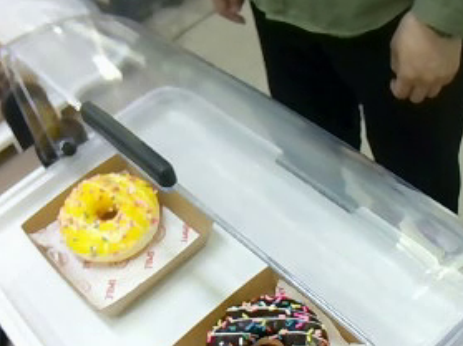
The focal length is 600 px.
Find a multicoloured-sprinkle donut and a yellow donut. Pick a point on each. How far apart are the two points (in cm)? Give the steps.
Multicoloured-sprinkle donut: pixel (279, 325), depth ≈ 43.1 cm
Yellow donut: pixel (110, 216), depth ≈ 53.3 cm
Difference in the image plane ≈ 17.2 cm
Depth difference = 53.3 - 43.1 = 10.2 cm
Straight-line distance = sqrt(difference in the image plane^2 + depth difference^2) = sqrt(17.2^2 + 10.2^2) = 20.0 cm
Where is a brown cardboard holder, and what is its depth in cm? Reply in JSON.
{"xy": [43, 217], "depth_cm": 55.3}
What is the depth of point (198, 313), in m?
0.48
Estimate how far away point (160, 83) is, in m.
0.41
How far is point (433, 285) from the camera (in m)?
0.31
